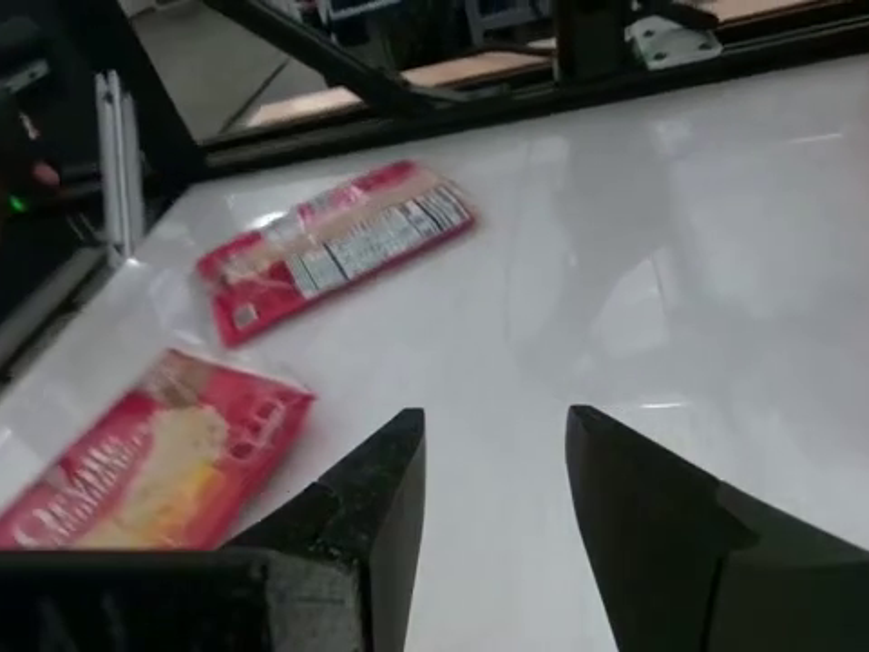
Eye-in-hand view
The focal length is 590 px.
> Please give the horizontal and the vertical move that line up the jaws with the picture-side packet at x=152, y=460. Use cm. Answer in a sentence.
To line the gripper up with the picture-side packet at x=152, y=460, it should move 13.1 centimeters left and 8.2 centimeters down.
> The gripper tips — how far from the label-side packet at x=337, y=245? Use cm. Answer in a sentence.
The label-side packet at x=337, y=245 lies roughly 25.3 centimeters from the fingertips.
> Determine the axial distance between the fingertips and the picture-side packet at x=152, y=460. Use cm. Answer in a sentence.
The picture-side packet at x=152, y=460 lies ahead of the gripper tips, along the gripper axis, by 11.3 centimeters.
